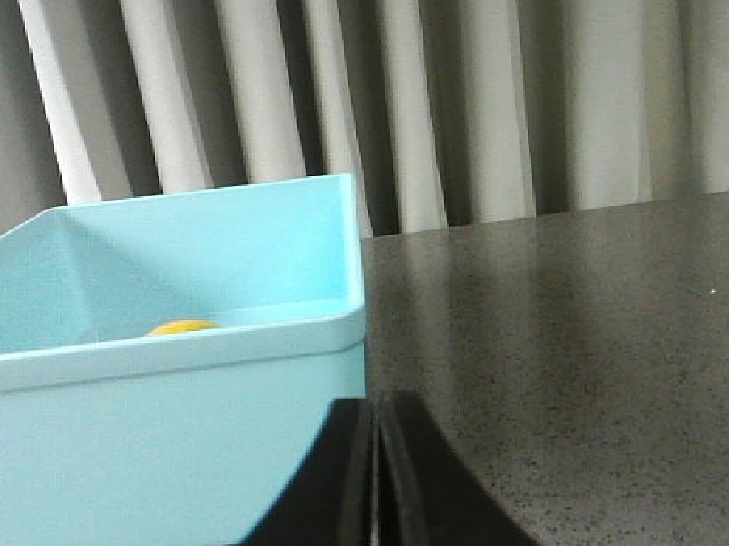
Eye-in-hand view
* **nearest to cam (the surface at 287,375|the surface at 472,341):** surface at 287,375
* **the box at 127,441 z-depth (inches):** 12
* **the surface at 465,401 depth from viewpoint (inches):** 17
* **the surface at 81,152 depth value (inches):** 30
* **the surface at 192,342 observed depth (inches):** 11
